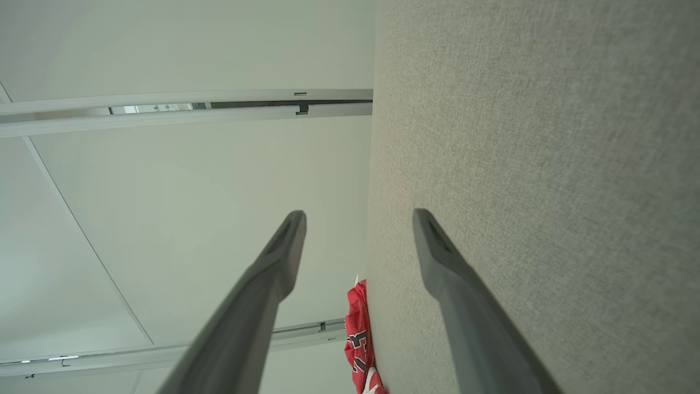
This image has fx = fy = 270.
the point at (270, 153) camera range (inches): 34.4
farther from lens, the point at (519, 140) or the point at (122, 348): point at (122, 348)
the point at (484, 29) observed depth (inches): 6.4
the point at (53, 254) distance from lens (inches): 34.9
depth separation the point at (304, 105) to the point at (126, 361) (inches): 12.6
